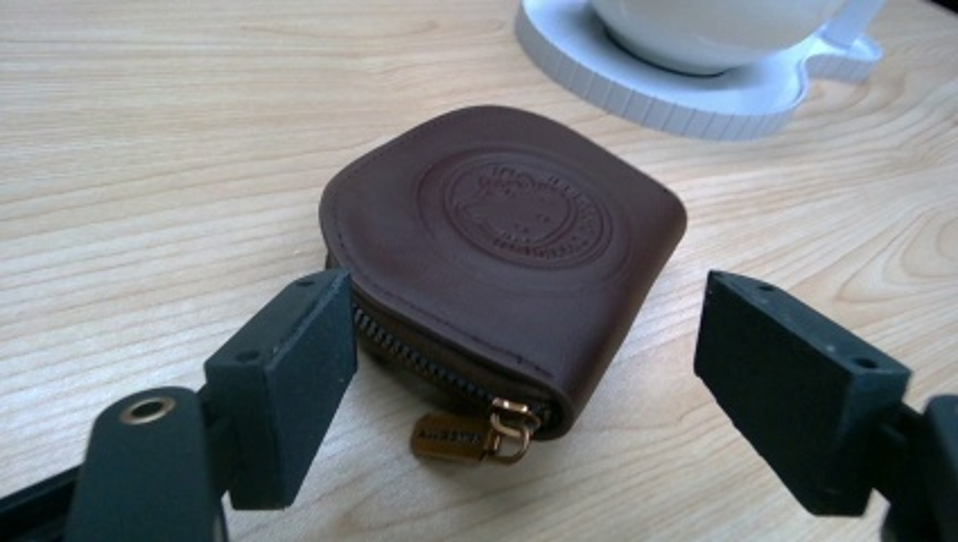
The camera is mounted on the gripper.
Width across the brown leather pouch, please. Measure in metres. 0.083 m
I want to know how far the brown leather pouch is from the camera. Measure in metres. 0.131 m
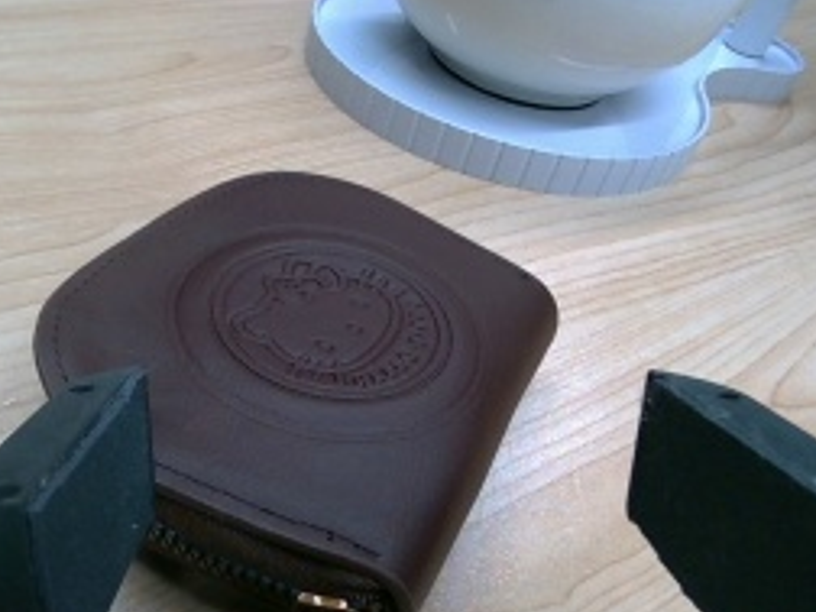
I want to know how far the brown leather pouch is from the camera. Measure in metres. 0.139 m
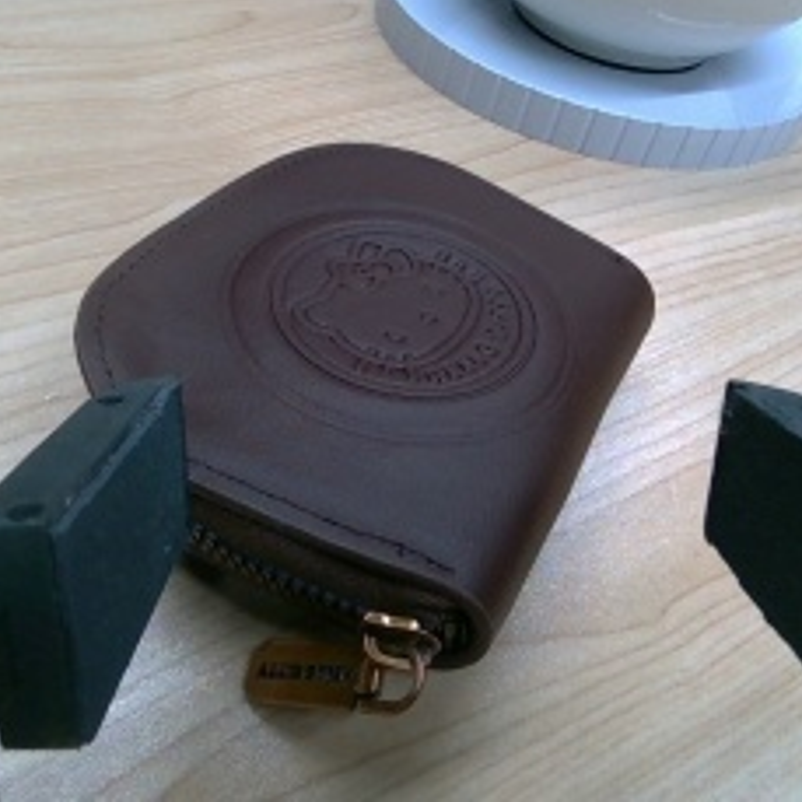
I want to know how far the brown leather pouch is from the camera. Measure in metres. 0.135 m
